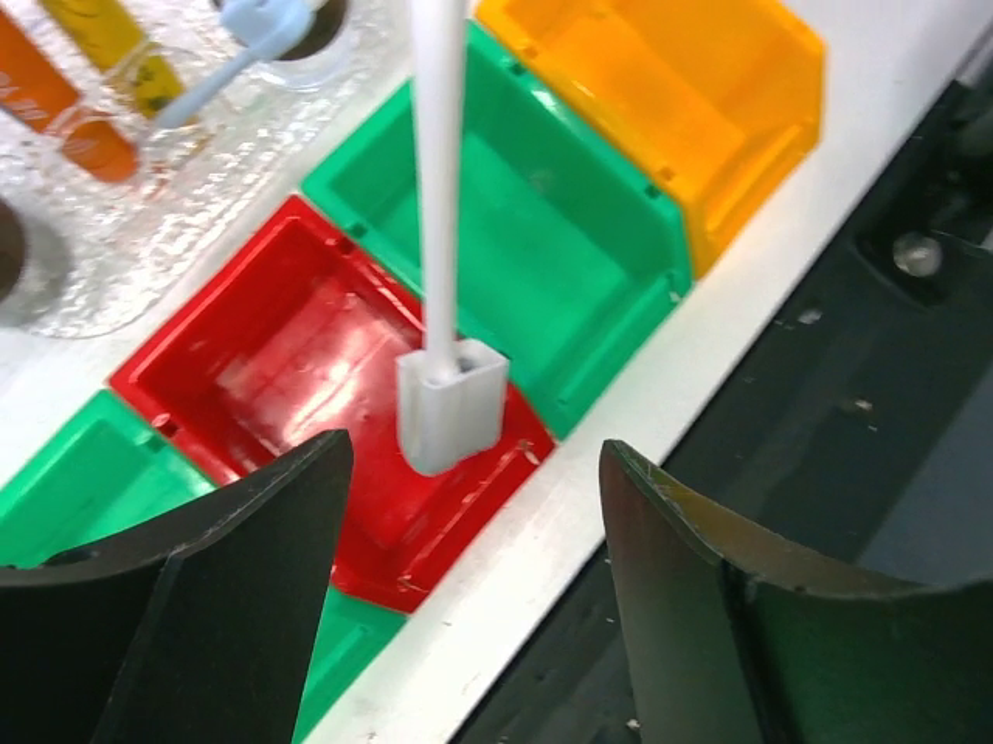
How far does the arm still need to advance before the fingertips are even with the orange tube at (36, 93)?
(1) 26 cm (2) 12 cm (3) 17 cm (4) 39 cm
(3)
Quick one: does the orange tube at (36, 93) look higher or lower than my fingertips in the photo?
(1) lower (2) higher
(2)
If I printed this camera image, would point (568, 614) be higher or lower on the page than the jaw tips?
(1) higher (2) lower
(2)
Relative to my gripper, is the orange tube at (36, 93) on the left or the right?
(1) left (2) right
(1)
